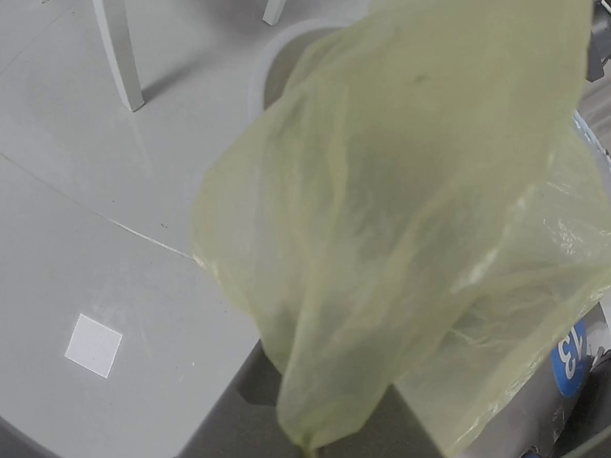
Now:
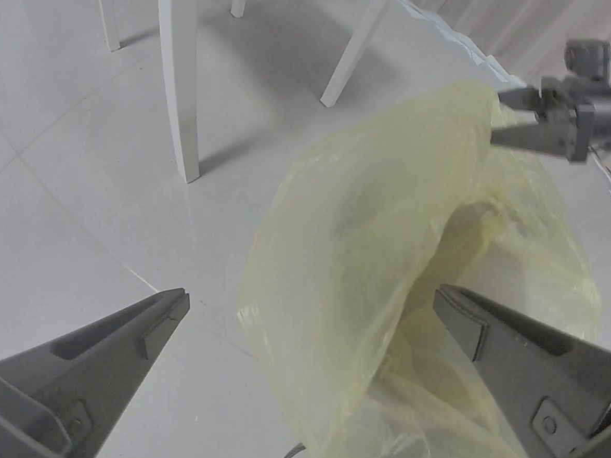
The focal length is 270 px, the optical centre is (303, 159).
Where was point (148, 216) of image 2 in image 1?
[97, 150]
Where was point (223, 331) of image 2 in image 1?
[189, 251]
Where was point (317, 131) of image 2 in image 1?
[262, 48]
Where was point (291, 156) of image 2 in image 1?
[237, 73]
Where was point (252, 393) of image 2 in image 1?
[228, 311]
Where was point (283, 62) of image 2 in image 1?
out of view
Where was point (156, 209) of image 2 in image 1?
[105, 142]
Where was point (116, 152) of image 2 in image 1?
[58, 95]
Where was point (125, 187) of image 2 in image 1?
[71, 127]
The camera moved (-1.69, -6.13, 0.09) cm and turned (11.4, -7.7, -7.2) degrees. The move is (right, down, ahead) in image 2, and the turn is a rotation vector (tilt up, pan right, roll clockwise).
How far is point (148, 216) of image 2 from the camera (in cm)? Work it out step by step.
In image 1: (97, 150)
Lens distortion: too large to triangulate
Depth by eye ≈ 35.8 cm
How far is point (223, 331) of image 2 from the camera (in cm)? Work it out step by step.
In image 1: (189, 251)
Lens distortion: too large to triangulate
Depth by eye ≈ 31.1 cm
